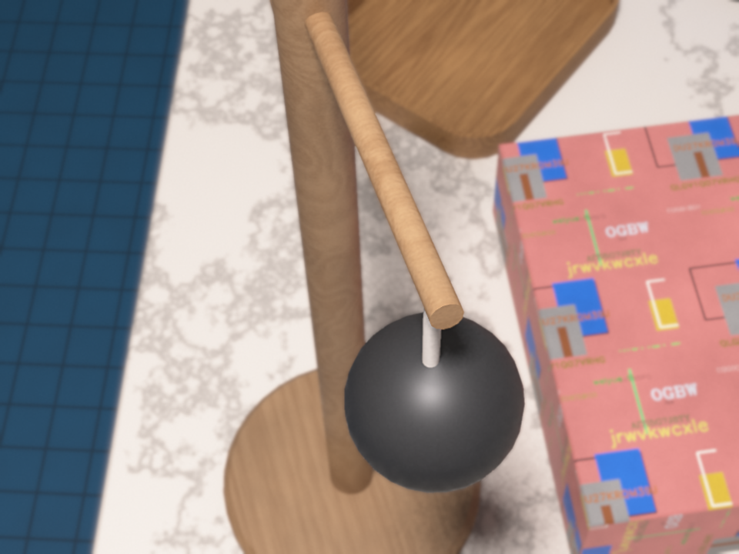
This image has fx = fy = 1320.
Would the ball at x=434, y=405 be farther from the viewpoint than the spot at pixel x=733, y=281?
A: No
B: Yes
A

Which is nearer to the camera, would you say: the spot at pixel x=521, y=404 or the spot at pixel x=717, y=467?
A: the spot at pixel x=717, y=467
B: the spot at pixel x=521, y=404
B

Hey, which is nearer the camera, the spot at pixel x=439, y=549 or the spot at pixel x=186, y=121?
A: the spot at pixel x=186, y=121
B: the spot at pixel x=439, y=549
B

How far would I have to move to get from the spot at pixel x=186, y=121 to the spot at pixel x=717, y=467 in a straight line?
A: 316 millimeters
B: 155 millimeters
A

